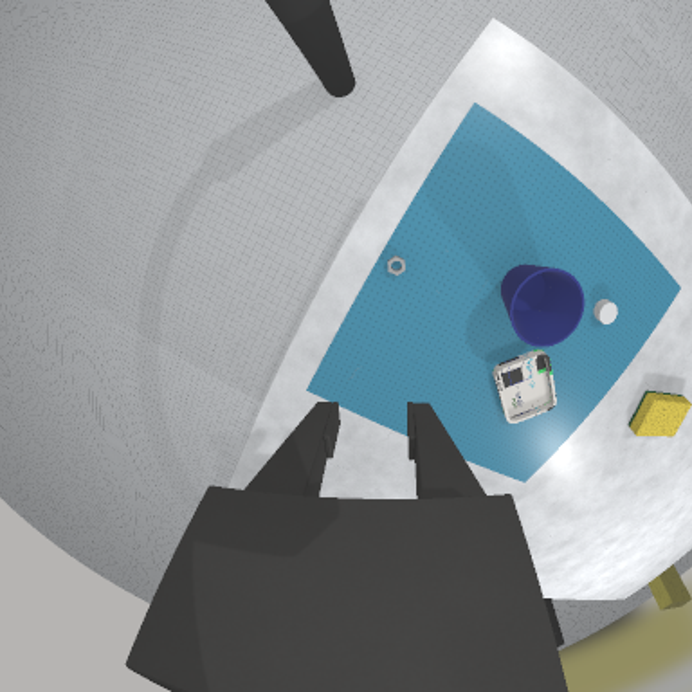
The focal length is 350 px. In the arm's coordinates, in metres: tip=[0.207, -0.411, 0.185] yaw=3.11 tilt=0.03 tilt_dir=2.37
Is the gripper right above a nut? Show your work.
Nut: pixel (400, 269)
Spot straight below the gripper: (382, 266)
Offset right in the picture ≈ 0.021 m
Offset up in the picture ≈ -0.001 m
Picture right, in the arm's axes = (cos(yaw), sin(yaw)) = (cos(3.11), sin(3.11)) = (-1.000, 0.032)
Picture up, in the arm's axes = (-sin(yaw), cos(yaw)) = (-0.032, -1.000)
Move = offset right × picture right + offset up × picture up = 0.021 × (-1.000, 0.032) + (-0.001) × (-0.032, -1.000) = (-0.021, 0.002) m
Target = tip + move = (0.207, -0.411) + (-0.021, 0.002) = (0.186, -0.409) m
Distance to move = √((-0.021)² + 0.002²) = 0.021 m
Lined up (within 0.02 m)? 0.021 ≥ 0.02, so no
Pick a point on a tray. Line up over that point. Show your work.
Tray: pixel (525, 386)
Spot straight below the gripper: (382, 266)
Offset right in the picture ≈ 0.196 m
Offset up in the picture ≈ -0.166 m
Picture right, in the arm's axes = (cos(yaw), sin(yaw)) = (cos(3.11), sin(3.11)) = (-1.000, 0.032)
Picture up, in the arm's axes = (-sin(yaw), cos(yaw)) = (-0.032, -1.000)
Move = offset right × picture right + offset up × picture up = 0.196 × (-1.000, 0.032) + (-0.166) × (-0.032, -1.000) = (-0.191, 0.172) m
Target = tip + move = (0.207, -0.411) + (-0.191, 0.172) = (0.016, -0.239) m
Distance to move = √((-0.191)² + 0.172²) = 0.257 m
Lined up already (within 0.02 m)? 0.257 ≥ 0.02, so no
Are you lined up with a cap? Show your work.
Cap: pixel (606, 310)
Spot straight below the gripper: (382, 266)
Offset right in the picture ≈ 0.295 m
Offset up in the picture ≈ -0.048 m
Picture right, in the arm's axes = (cos(yaw), sin(yaw)) = (cos(3.11), sin(3.11)) = (-1.000, 0.032)
Picture up, in the arm's axes = (-sin(yaw), cos(yaw)) = (-0.032, -1.000)
Move = offset right × picture right + offset up × picture up = 0.295 × (-1.000, 0.032) + (-0.048) × (-0.032, -1.000) = (-0.293, 0.057) m
Target = tip + move = (0.207, -0.411) + (-0.293, 0.057) = (-0.086, -0.354) m
Distance to move = √((-0.293)² + 0.057²) = 0.298 m
Lined up (within 0.02 m)? 0.298 ≥ 0.02, so no
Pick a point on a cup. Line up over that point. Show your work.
Cup: pixel (543, 303)
Spot straight below the gripper: (382, 266)
Offset right in the picture ≈ 0.198 m
Offset up in the picture ≈ -0.042 m
Picture right, in the arm's axes = (cos(yaw), sin(yaw)) = (cos(3.11), sin(3.11)) = (-1.000, 0.032)
Picture up, in the arm's axes = (-sin(yaw), cos(yaw)) = (-0.032, -1.000)
Move = offset right × picture right + offset up × picture up = 0.198 × (-1.000, 0.032) + (-0.042) × (-0.032, -1.000) = (-0.197, 0.048) m
Target = tip + move = (0.207, -0.411) + (-0.197, 0.048) = (0.010, -0.363) m
Distance to move = √((-0.197)² + 0.048²) = 0.203 m
Lined up already (within 0.02 m)? 0.203 ≥ 0.02, so no
